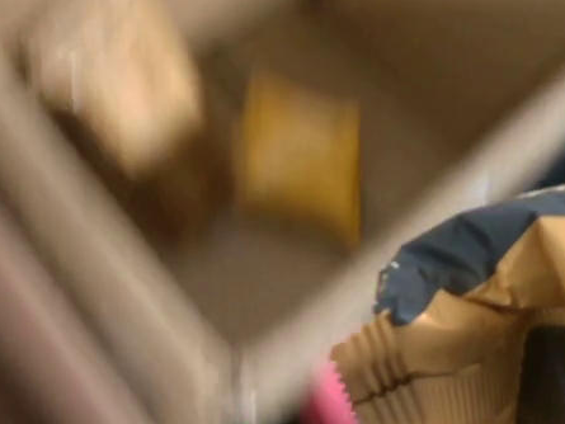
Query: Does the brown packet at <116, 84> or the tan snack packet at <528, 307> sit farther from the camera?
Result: The brown packet.
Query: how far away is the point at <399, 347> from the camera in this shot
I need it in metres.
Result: ~0.101 metres.
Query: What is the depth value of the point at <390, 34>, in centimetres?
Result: ~52.1 centimetres.
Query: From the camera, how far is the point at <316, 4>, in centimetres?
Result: ~54.6 centimetres.
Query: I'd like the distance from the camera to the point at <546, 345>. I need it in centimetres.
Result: ~10.2 centimetres.
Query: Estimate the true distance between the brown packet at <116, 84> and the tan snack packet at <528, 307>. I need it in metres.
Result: ~0.306 metres.
